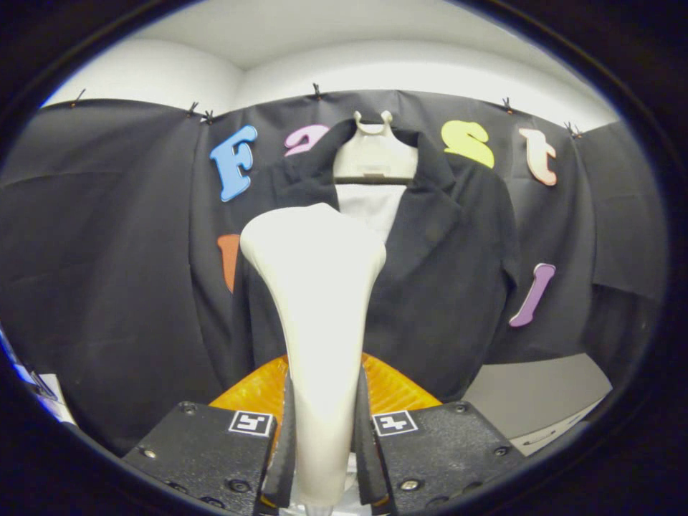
- the spot at (x=307, y=342)/the spot at (x=209, y=261) farther from lens: spot at (x=209, y=261)
- far object the spot at (x=461, y=307) vs the spot at (x=444, y=128): spot at (x=444, y=128)
- the spot at (x=322, y=390) z-depth (mm): 93
- camera-to-spot at (x=163, y=345) distance (mm): 622
- sensor-to-spot at (x=475, y=332) distance (mm): 258
- Distance (the spot at (x=475, y=332), the spot at (x=444, y=128)) (mm): 760
